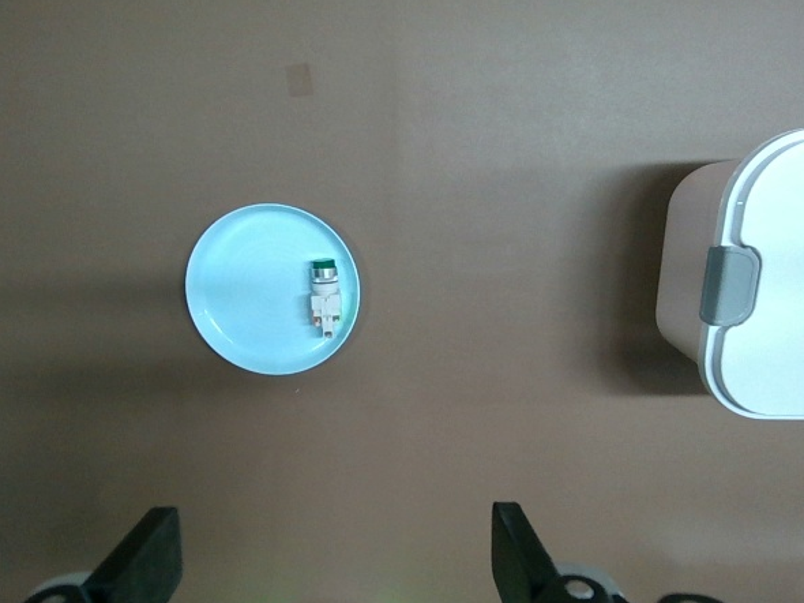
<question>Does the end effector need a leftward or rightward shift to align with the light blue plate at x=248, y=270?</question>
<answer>left</answer>
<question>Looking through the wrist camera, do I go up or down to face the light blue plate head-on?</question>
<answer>up</answer>
